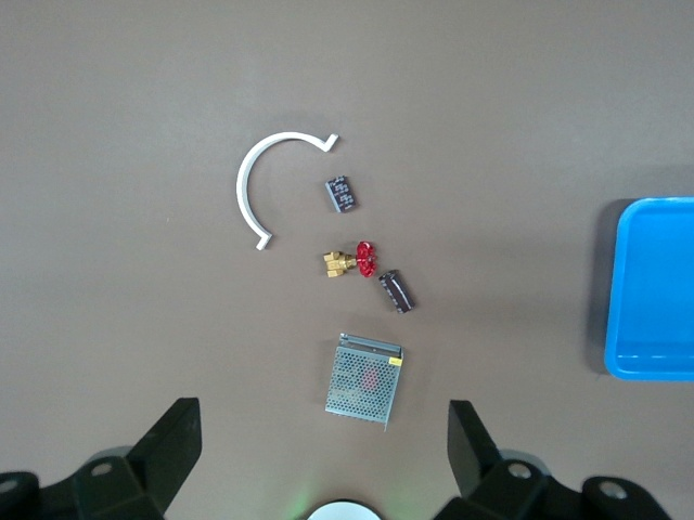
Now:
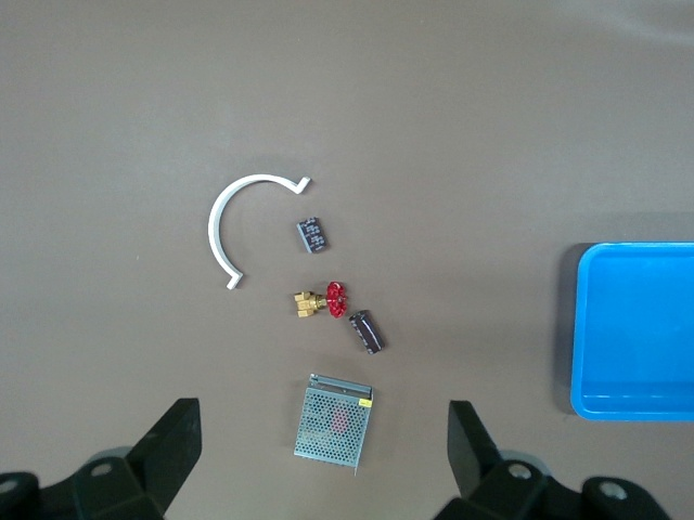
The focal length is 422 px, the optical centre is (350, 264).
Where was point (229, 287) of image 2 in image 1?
[258, 248]
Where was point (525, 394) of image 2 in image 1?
[557, 354]
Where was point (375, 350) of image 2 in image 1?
[405, 309]
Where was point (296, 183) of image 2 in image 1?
[324, 141]
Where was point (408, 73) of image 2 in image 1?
[440, 18]
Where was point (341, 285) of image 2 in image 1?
[370, 245]
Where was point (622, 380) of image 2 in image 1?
[660, 340]
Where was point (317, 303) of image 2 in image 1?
[346, 263]
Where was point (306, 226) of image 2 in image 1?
[335, 185]
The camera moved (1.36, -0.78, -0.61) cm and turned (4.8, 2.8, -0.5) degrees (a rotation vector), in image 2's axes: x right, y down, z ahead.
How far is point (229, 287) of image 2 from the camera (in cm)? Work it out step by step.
In image 1: (258, 248)
Lens distortion: small
With the camera's turn undone = (258, 248) rotated by (-4.8, -2.8, 0.5) degrees = (236, 282)
Shift in x = 236 - 229 = 7 px, too small to triangulate
Estimated depth ≈ 62.0 cm
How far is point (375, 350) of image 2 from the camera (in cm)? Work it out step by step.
In image 1: (405, 309)
Lens distortion: small
With the camera's turn undone = (405, 309) rotated by (-4.8, -2.8, 0.5) degrees = (384, 345)
Shift in x = 384 - 375 = 9 px, too small to triangulate
Estimated depth ≈ 62.1 cm
